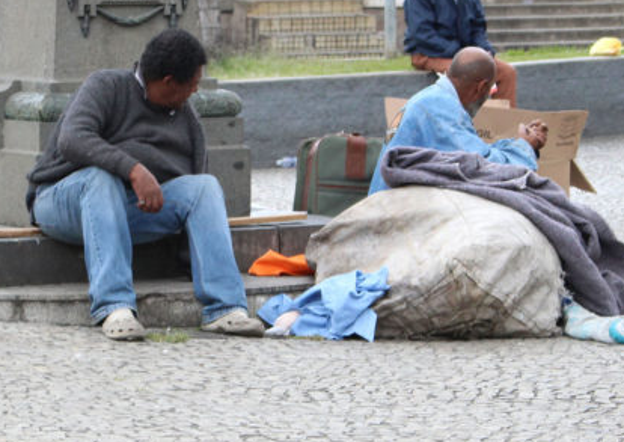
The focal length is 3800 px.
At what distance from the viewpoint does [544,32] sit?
44865mm

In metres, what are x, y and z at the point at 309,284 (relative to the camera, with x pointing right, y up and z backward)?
(-0.01, -0.26, -15.57)

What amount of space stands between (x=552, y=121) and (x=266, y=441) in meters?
7.60

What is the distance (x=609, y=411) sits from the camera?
39.3 ft

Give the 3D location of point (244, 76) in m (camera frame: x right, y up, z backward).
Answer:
(-0.49, 1.07, -27.97)

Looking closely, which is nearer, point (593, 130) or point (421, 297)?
point (421, 297)

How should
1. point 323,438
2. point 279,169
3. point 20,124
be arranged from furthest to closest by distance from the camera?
point 279,169 → point 20,124 → point 323,438

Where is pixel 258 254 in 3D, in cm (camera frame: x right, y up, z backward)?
(-23, -14, -1635)

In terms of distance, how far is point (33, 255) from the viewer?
15.1m

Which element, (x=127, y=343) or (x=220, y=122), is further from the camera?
(x=220, y=122)

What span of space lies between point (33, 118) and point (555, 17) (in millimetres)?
30148

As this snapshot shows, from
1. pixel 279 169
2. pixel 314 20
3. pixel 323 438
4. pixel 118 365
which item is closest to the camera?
pixel 323 438

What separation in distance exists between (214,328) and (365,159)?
120 inches

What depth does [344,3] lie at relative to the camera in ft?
146

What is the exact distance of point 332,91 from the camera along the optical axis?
88.4 feet

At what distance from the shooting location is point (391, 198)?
15.0 m

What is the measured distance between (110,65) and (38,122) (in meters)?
0.70

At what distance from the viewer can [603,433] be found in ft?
37.3

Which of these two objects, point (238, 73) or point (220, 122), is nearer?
point (220, 122)

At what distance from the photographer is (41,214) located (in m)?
14.9

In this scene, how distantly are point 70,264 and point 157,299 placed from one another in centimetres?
59

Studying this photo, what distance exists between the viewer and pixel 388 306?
1428cm

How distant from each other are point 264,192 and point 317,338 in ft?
30.3
